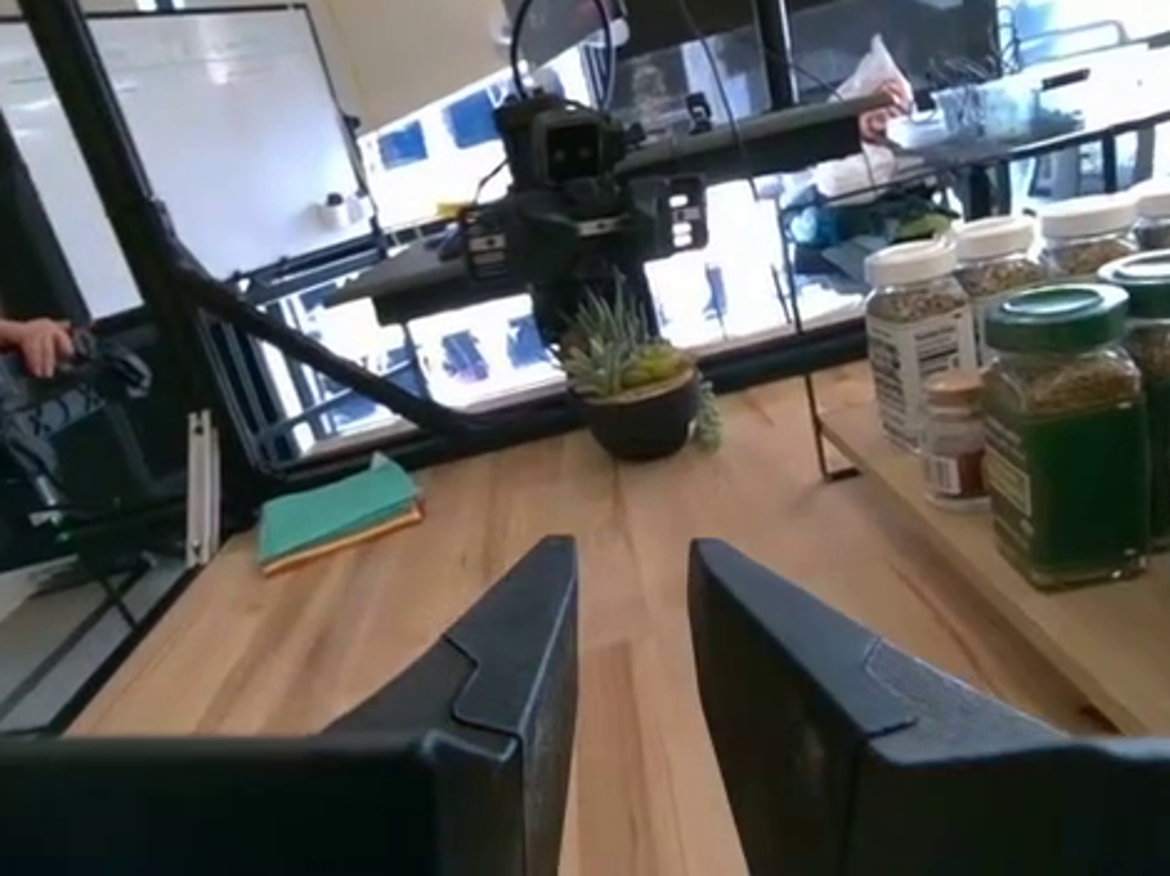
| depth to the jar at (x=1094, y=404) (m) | 0.279 |
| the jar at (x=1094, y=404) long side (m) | 0.113 |
